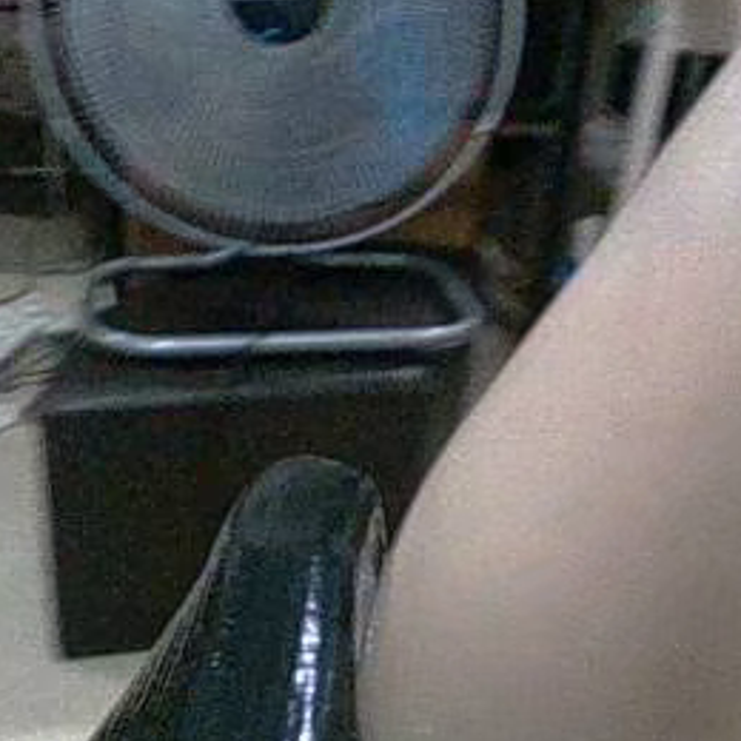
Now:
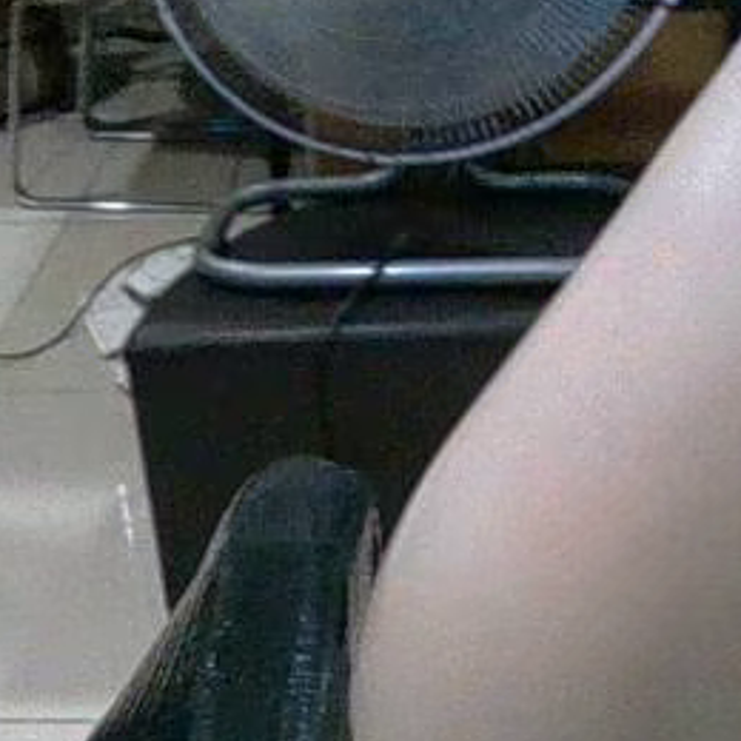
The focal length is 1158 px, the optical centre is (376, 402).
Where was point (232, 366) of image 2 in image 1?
[135, 427]
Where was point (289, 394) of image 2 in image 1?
[183, 450]
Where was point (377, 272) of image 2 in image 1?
[254, 343]
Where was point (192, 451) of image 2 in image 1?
[93, 503]
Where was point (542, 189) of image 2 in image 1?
[365, 268]
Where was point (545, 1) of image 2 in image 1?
[391, 125]
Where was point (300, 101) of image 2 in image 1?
[186, 199]
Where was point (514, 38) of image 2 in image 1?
[366, 153]
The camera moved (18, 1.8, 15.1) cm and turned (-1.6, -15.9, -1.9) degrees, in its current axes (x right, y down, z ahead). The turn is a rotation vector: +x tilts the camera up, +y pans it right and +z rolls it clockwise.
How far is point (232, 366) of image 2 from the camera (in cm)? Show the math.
Match in image 1: (135, 427)
Lens distortion: small
Corrected for the turn = (135, 427) rotated by (1.6, 15.9, 1.9) degrees = (460, 392)
Disparity in x = 460 - 232 = 228 px
Pixels from centre = 460 - 376 = 84 px
Depth = (focal length * move right - pixels from centre * move ahead) / disparity = (1158 * 18 - 84 * 15.1) / 228 = (20844 - 1268.4) / 228 = 19575.6 / 228 = 85.9 cm
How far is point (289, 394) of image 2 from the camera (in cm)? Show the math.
Match in image 1: (183, 450)
Lens distortion: small
Corrected for the turn = (183, 450) rotated by (1.6, 15.9, 1.9) degrees = (506, 416)
Disparity in x = 506 - 289 = 217 px
Pixels from centre = 506 - 376 = 130 px
Depth = (focal length * move right - pixels from centre * move ahead) / disparity = (1158 * 18 - 130 * 15.1) / 217 = (20844 - 1963) / 217 = 18881 / 217 = 87.0 cm
